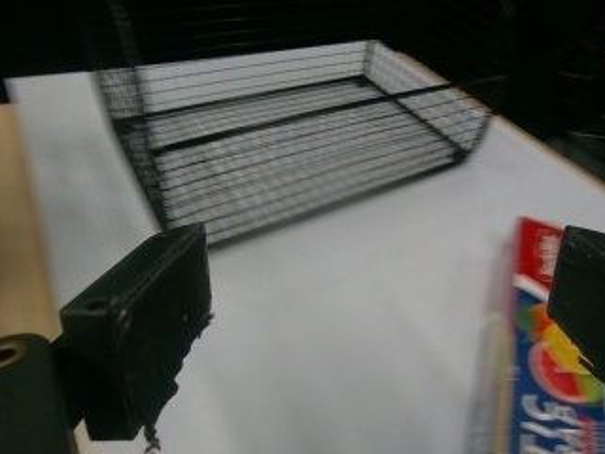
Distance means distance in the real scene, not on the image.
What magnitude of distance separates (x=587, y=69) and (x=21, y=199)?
1.772 metres

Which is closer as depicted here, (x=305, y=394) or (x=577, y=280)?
(x=577, y=280)

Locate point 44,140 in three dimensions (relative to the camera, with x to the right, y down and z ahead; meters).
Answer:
(-0.240, -0.080, 0.404)

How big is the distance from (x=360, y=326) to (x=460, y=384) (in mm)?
75

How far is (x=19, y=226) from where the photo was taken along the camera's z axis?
0.340m

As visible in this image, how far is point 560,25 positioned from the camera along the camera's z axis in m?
1.310

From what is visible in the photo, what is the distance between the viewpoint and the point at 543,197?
0.401 meters

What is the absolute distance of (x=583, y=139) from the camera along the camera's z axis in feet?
5.499

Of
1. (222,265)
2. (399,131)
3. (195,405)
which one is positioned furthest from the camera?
(399,131)

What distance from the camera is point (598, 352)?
7.4cm

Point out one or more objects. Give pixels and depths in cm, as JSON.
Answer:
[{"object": "box", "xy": [535, 398], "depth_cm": 19.8}]

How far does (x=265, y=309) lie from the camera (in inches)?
11.39

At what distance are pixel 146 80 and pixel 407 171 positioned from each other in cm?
32.4

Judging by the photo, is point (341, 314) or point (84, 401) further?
point (341, 314)

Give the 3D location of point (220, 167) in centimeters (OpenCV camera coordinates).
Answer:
(-7.6, -5.6, 39.6)

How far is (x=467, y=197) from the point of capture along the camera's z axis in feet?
1.287

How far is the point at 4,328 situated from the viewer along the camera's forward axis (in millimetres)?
276

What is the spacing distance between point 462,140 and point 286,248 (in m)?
0.259
